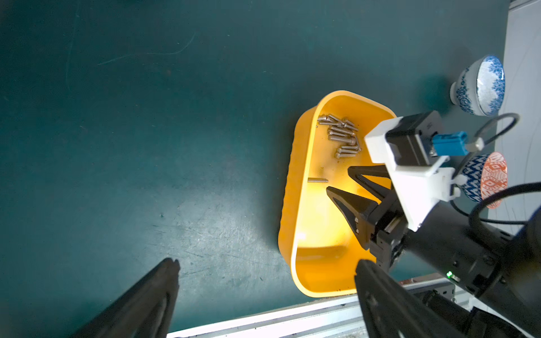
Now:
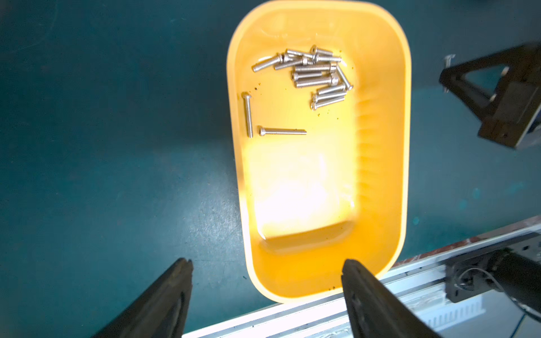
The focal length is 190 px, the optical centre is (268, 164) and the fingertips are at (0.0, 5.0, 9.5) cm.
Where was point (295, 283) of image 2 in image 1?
[315, 282]
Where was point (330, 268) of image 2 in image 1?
[333, 276]
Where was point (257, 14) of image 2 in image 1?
[335, 94]
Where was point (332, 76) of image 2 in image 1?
[352, 139]
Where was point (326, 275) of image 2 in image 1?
[332, 281]
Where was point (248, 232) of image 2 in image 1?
[295, 238]
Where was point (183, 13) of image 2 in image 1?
[272, 70]
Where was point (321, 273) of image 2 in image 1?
[328, 278]
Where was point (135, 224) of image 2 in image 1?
[190, 211]
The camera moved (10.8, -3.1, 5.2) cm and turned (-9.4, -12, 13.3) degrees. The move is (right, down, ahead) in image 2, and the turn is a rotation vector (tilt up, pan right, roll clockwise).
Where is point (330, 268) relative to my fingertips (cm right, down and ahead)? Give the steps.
In image 1: (333, 276)
Lens distortion: small
Without the rotation = (333, 276) rotated by (9.4, 12, -13.3) degrees = (397, 225)
Parallax in x = 397 − 330 = 67 px
Pixels from centre = 397 − 268 = 129 px
Depth = (focal length × move right − pixels from centre × move ahead) / parallax = (190 × 10.8 − 129 × 5.2) / 67 = (2052 − 670.8) / 67 = 1381.2 / 67 = 20.6 cm
Right of the camera ≈ 6.8 cm
Down from the camera ≈ 10.7 cm
From the fingertips = (right, down, depth) − fingertips = (6.8, 10.7, 20.6) − (0.0, 5.0, 9.5) = (6.8, 5.7, 11.1) cm
Between the fingers? no
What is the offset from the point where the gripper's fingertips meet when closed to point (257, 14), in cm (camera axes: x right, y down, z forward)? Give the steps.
In image 1: (335, 94)
Lens distortion: small
Without the rotation = (335, 94) rotated by (9.4, 12, -13.3) degrees = (366, 25)
Parallax in x = 366 − 257 = 109 px
Pixels from centre = 366 − 268 = 98 px
Depth = (focal length × move right − pixels from centre × move ahead) / parallax = (190 × 10.8 − 98 × 5.2) / 109 = (2052 − 509.6) / 109 = 1542.4 / 109 = 14.2 cm
Right of the camera ≈ -0.8 cm
Down from the camera ≈ -10.5 cm
From the fingertips = (right, down, depth) − fingertips = (-0.8, -10.5, 14.2) − (0.0, 5.0, 9.5) = (-0.8, -15.5, 4.7) cm
Between the fingers? no
